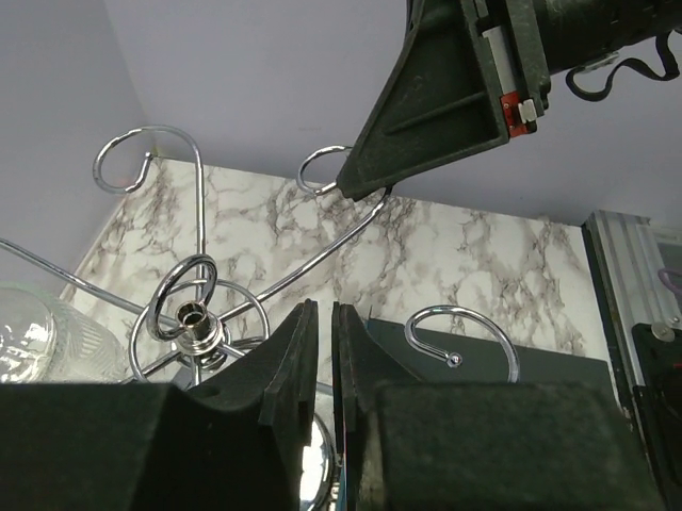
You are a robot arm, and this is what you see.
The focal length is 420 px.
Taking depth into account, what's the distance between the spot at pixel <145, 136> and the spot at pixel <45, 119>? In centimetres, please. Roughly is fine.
21 centimetres

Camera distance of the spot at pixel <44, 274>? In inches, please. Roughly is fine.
20 inches

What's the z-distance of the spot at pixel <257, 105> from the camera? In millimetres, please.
623 millimetres

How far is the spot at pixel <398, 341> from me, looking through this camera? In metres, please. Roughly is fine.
0.48 metres

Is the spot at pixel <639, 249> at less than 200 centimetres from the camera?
Yes

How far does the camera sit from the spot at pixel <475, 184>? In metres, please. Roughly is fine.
0.67 metres

